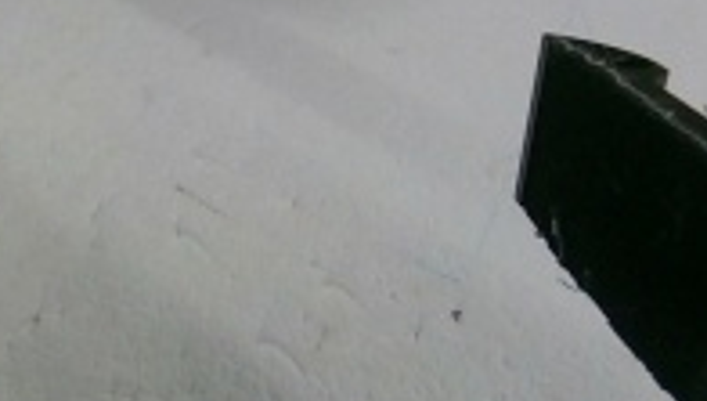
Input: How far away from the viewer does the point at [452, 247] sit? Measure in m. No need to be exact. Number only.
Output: 0.18
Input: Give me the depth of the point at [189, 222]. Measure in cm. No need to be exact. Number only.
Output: 17
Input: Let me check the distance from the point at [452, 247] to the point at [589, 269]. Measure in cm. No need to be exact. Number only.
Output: 8
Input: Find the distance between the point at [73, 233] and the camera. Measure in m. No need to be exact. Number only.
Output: 0.16
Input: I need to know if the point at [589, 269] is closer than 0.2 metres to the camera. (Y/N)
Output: Y
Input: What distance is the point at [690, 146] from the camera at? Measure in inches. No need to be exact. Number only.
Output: 3
